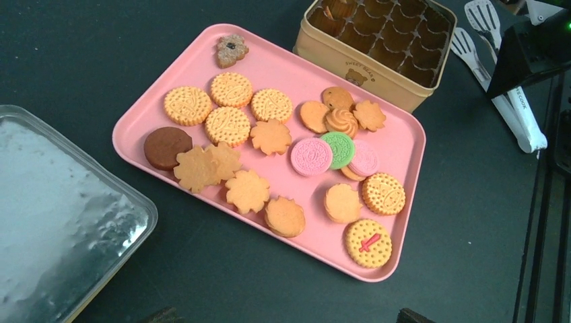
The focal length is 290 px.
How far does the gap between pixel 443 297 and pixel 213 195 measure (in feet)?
0.82

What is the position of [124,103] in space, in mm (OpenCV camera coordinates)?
(-171, -64, 305)

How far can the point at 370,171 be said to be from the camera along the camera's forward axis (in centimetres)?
32.0

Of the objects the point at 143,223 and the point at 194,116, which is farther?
the point at 194,116

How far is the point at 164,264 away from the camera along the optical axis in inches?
9.81

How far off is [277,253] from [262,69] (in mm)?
220

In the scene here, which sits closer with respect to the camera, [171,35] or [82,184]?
[82,184]

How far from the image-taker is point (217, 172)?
0.26 m

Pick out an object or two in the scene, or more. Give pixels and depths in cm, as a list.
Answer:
- pink tray [283, 67]: 37.2 cm

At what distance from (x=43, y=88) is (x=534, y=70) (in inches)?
21.04

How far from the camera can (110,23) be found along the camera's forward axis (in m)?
0.35

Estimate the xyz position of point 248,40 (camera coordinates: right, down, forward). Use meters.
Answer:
(-0.051, -0.158, 0.376)

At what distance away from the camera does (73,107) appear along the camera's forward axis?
292 millimetres

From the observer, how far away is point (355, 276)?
268 millimetres

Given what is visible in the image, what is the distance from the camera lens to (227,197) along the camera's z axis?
0.885 feet

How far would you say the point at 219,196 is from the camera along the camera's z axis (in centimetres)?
28.0

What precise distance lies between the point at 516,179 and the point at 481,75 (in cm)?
17.0

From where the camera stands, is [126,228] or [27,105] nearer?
[126,228]
